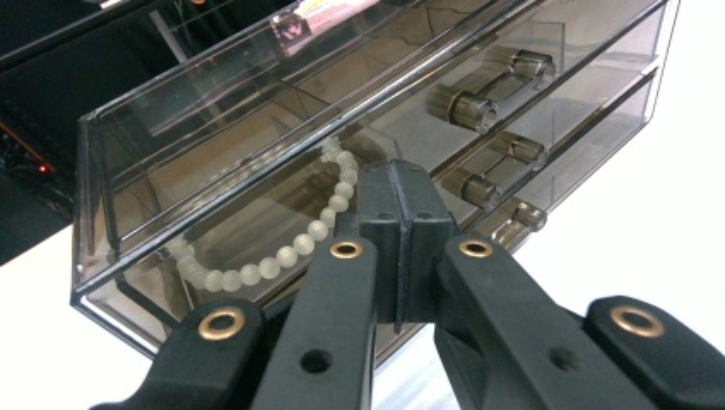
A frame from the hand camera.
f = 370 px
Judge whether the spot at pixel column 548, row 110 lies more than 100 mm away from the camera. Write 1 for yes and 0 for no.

1

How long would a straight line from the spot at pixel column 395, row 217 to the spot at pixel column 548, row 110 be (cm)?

9.4 cm

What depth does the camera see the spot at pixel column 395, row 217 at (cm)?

8.3 cm

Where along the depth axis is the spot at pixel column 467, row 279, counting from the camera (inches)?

2.7 in

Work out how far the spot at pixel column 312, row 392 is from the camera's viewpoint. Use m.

0.047 m

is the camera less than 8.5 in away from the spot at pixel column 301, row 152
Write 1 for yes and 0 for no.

1

